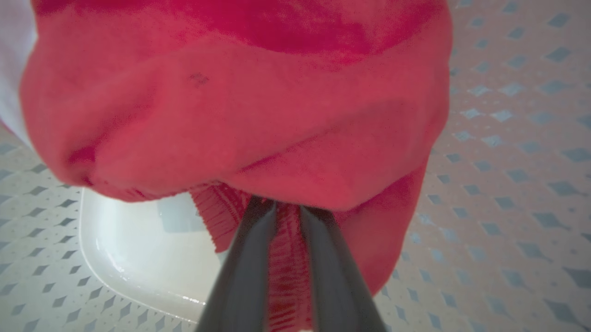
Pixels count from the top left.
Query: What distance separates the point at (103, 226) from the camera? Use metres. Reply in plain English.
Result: From where the picture was taken, the point at (103, 226) is about 0.155 metres away.
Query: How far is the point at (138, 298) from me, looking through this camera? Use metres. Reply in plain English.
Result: The point at (138, 298) sits 0.151 metres from the camera.
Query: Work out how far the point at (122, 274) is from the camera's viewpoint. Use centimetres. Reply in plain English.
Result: The range from the camera to the point at (122, 274) is 15.6 centimetres.
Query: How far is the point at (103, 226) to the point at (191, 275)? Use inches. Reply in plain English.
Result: The distance separating the point at (103, 226) and the point at (191, 275) is roughly 2.9 inches.
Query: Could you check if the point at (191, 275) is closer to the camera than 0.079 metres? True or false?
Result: False.
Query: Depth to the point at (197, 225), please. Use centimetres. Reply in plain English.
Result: The depth of the point at (197, 225) is 16.1 centimetres.
